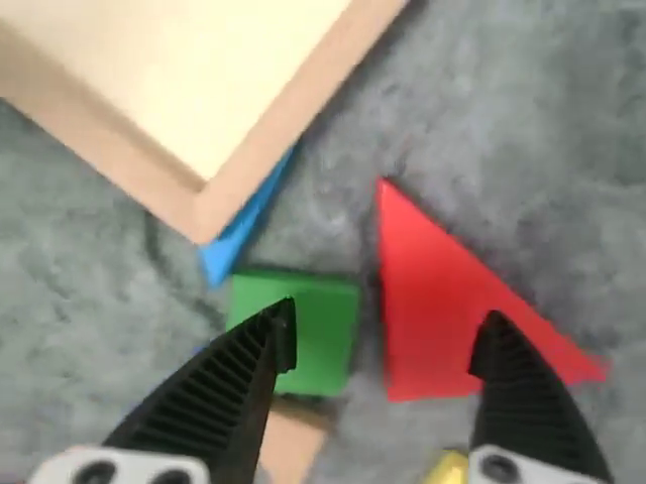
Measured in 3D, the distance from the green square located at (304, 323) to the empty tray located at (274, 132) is 2.2 inches.
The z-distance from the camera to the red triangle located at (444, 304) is 5.2 inches.
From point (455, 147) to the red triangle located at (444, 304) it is 1.8 inches.
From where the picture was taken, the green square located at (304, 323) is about 5.2 inches away.
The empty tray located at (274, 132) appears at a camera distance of 4.6 inches.
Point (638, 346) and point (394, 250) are 3.5 inches apart.
